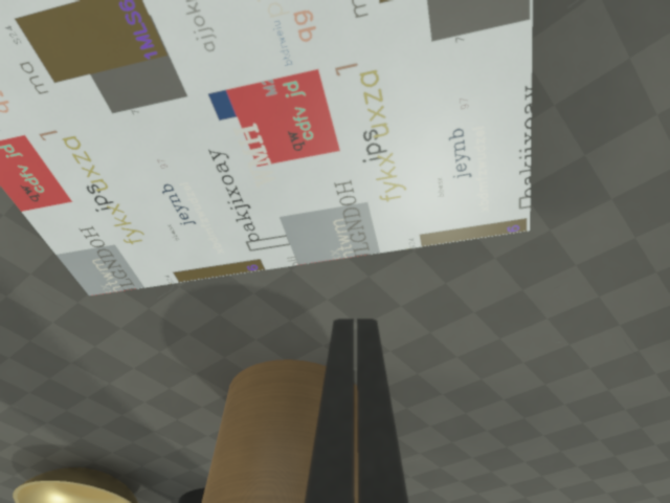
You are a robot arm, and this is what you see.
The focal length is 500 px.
the book horizontal side vs hand: left
the spot at (131, 302) left/right of gripper: left
the mug left or right of hand: left
required lateral move for the spot at (408, 104): right
fingertips to the mug along approach axis (centimetres): 6.2
the spot at (557, 276) side relative to gripper (left/right): right
